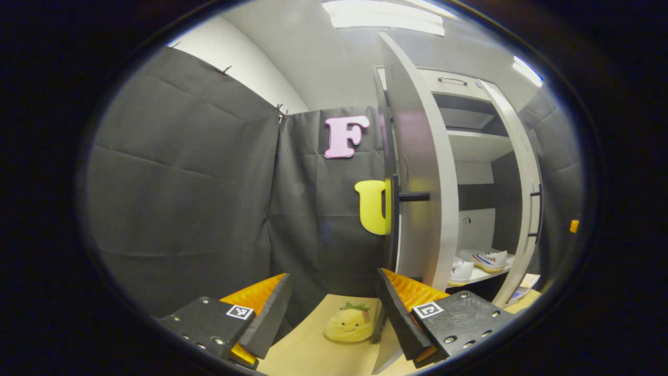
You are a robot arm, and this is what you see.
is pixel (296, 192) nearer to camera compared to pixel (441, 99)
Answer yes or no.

No.

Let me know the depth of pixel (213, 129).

69.3 cm.

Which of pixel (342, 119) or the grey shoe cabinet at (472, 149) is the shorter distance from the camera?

The grey shoe cabinet at (472, 149).

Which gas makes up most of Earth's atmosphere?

Nitrogen

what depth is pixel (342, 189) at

112.2 cm.

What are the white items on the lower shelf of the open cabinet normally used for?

Wearing on the feet

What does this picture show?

A fisheye view past two gripper fingers shows an open cabinet with shoes inside, a smiling plush toy, and large letters in front of black cloth.

